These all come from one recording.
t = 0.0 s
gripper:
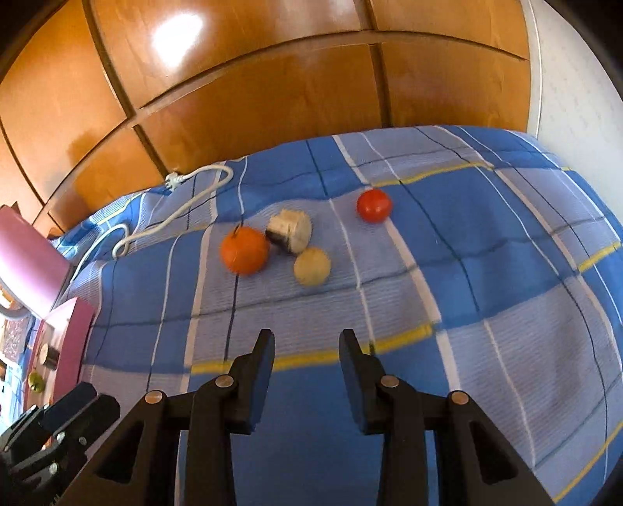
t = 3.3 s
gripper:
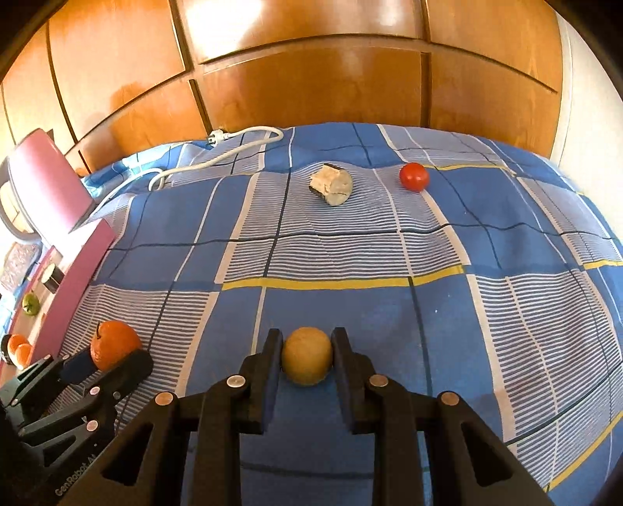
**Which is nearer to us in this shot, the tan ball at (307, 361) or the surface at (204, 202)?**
The tan ball at (307, 361).

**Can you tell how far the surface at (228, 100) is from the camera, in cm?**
Around 31.4 centimetres.

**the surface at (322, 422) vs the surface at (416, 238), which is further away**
The surface at (416, 238).

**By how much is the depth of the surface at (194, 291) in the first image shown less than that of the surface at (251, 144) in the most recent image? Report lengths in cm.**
9.1 centimetres.

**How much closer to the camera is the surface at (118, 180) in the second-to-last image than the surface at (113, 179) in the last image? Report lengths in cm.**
5.6 centimetres.

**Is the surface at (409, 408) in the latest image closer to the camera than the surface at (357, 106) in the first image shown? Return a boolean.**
True

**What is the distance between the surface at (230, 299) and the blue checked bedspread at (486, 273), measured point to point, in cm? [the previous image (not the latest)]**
Around 19.2 centimetres.

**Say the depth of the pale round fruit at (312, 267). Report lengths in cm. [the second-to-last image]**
Around 15.6 centimetres.

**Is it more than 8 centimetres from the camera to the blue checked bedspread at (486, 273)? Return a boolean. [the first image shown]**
True

